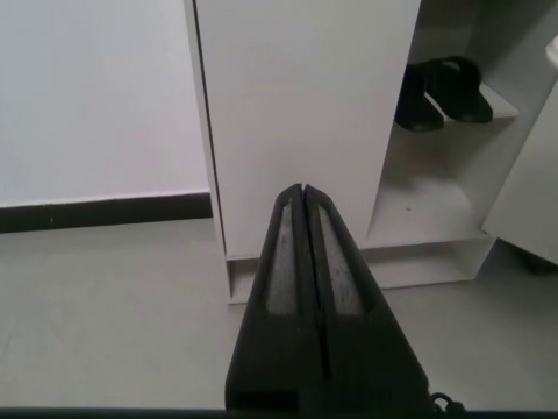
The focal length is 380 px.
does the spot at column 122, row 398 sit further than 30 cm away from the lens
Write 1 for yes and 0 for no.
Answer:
1
